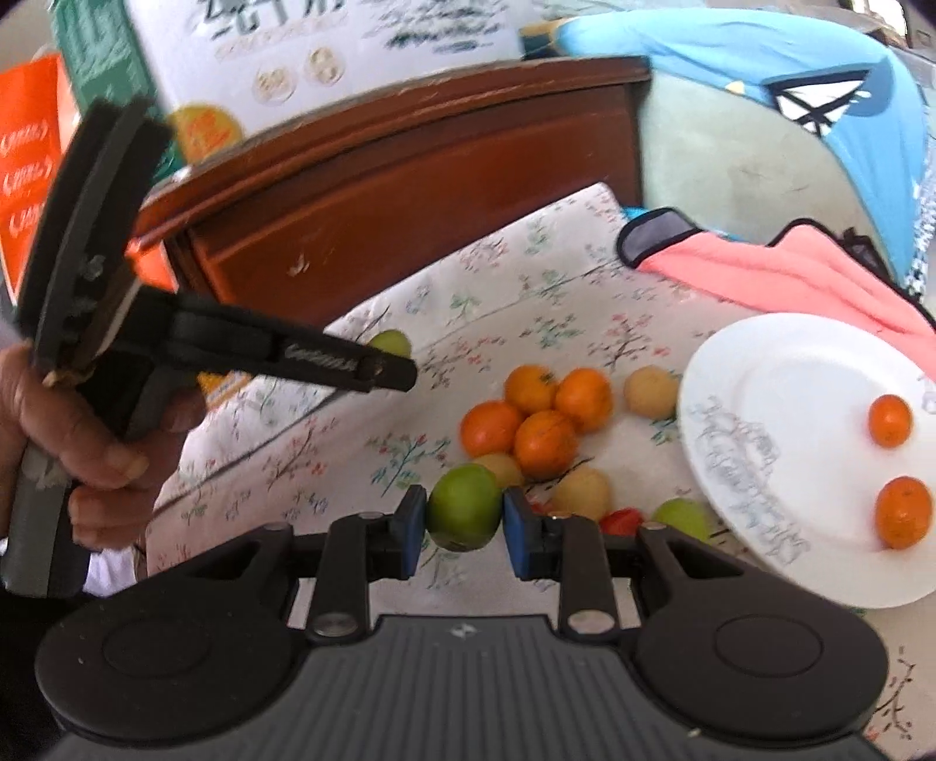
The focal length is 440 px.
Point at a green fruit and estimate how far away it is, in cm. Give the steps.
Position in the image: (463, 513)
Edges: (463, 465), (463, 551)
Size in pixels = 551 - 465 = 86 px
True size ≈ 2.7 cm
Distance = focal length × true size / size in pixels = 440 × 2.7 / 86 = 13.8 cm
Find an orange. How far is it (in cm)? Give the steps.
Position in the image: (547, 442)
Edges: (514, 453), (577, 436)
Size in pixels = √((577 - 514)² + (453 - 436)²) = 65 px
True size ≈ 3.0 cm
Distance = focal length × true size / size in pixels = 440 × 3.0 / 65 = 20.3 cm
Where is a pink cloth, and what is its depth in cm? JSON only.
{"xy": [804, 273], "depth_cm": 23.8}
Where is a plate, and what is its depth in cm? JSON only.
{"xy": [778, 394], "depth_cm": 19.9}
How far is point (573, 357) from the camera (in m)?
0.267
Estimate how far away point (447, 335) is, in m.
0.321
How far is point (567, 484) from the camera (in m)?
0.179
